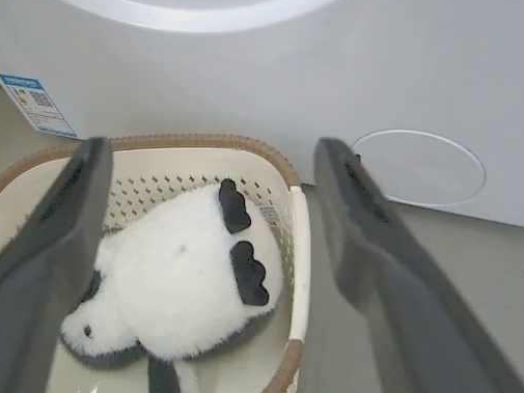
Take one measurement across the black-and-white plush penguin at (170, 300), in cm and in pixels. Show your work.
Physical size ≈ 17.8 cm
Opposite edges: (130, 361), (242, 194)
Size in the image = √((242 − 130)² + (361 − 194)²) = 201 px
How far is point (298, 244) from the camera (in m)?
0.345
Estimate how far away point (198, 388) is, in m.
0.432
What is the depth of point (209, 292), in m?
0.404
